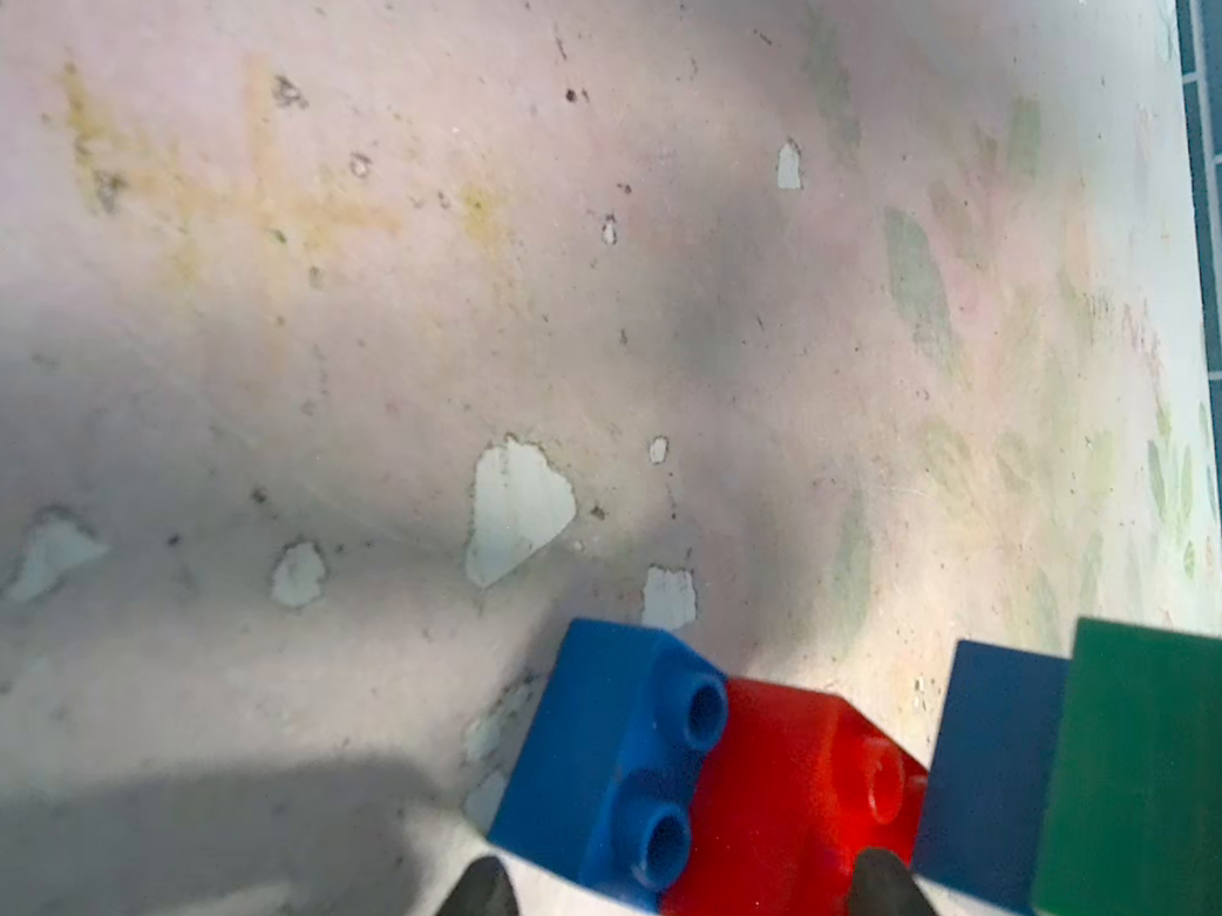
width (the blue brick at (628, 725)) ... 2 centimetres
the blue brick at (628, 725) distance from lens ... 10 centimetres
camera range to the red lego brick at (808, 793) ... 10 centimetres
